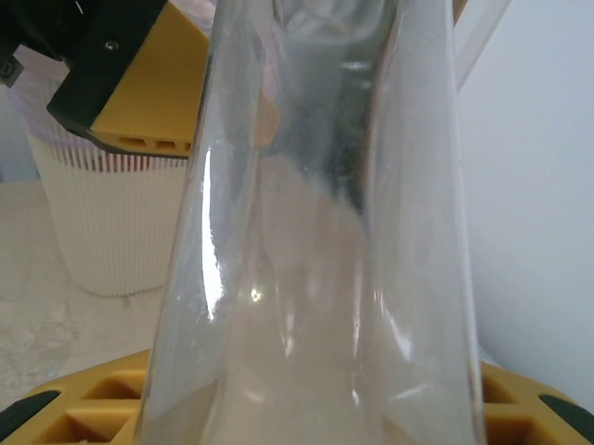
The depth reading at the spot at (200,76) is 13.6 centimetres.
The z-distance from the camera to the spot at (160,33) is 13.5 centimetres.
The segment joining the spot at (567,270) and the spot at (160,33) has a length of 57.5 centimetres.
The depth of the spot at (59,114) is 12.3 centimetres.
